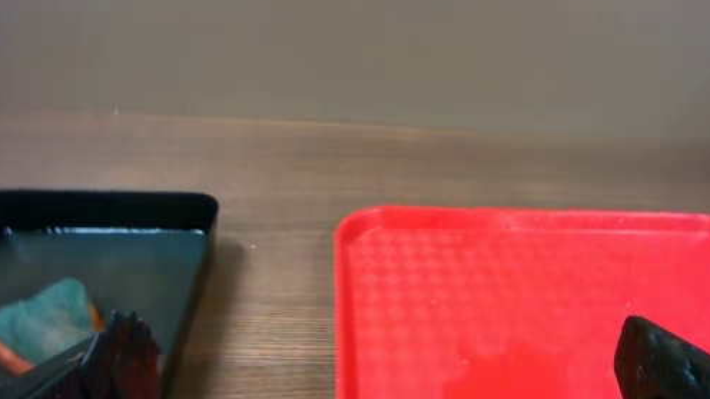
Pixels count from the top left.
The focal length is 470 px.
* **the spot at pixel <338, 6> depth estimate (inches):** 21
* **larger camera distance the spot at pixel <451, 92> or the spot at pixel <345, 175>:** spot at pixel <451, 92>
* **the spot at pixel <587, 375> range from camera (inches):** 12
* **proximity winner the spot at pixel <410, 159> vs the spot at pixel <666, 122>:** spot at pixel <410, 159>
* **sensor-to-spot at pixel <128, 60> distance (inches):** 22
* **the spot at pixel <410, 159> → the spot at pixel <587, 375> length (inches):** 12
